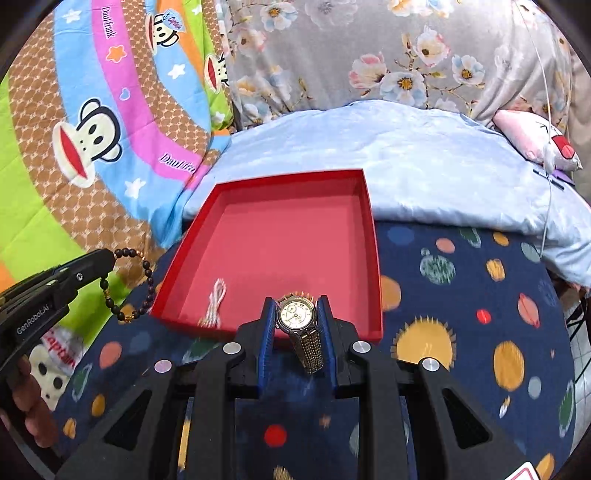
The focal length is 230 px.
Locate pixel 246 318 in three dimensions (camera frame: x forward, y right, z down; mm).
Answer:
(246, -57, 78)

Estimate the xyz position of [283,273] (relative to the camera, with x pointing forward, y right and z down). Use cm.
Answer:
(27.9, -1.6, 3.1)

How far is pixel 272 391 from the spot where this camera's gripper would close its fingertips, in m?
0.11

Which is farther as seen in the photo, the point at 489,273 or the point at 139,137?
the point at 139,137

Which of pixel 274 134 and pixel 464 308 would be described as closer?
pixel 464 308

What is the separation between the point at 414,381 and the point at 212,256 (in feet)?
1.01

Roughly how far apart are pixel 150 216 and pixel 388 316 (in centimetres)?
43.4

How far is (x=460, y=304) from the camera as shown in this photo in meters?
0.21

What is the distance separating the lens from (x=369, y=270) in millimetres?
252

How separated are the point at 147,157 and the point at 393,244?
1.933 ft

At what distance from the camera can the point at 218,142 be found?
680 mm

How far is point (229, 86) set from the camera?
78.6 centimetres

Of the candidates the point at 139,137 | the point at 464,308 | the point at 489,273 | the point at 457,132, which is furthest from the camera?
the point at 457,132

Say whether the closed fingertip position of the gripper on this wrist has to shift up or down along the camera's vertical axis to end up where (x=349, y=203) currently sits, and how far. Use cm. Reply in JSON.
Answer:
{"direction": "up", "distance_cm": 10.6}

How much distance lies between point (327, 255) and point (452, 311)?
0.17 m

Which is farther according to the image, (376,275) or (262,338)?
(376,275)

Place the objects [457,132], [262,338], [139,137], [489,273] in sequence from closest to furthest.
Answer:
[262,338] < [489,273] < [139,137] < [457,132]

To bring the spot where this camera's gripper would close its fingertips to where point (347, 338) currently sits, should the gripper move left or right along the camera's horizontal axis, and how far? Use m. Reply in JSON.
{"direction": "right", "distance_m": 0.020}

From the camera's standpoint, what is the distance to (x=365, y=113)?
832 millimetres

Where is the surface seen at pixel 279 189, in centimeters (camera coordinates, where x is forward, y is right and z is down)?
(36.0, -2.8, -9.5)

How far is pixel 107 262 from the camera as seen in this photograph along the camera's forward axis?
0.13m

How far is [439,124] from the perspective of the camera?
685 mm

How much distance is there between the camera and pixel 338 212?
0.33 meters

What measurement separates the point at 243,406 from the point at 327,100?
1149mm

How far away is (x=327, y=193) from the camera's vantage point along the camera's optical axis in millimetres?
355

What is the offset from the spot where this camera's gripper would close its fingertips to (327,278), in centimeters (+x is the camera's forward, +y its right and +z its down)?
(13.5, 3.5, -0.2)

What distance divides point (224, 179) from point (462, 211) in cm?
49.0
